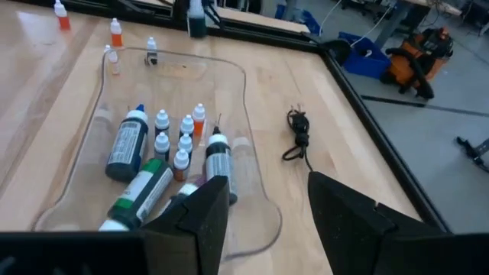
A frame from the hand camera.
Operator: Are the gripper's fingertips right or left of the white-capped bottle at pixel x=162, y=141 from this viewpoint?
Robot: right
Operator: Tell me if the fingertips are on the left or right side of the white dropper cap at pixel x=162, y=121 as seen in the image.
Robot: right
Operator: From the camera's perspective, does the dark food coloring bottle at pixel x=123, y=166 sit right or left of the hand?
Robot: left
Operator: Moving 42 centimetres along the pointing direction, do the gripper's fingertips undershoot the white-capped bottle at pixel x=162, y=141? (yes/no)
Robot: No
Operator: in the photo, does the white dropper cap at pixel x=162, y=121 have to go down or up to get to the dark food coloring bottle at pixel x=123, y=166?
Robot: down
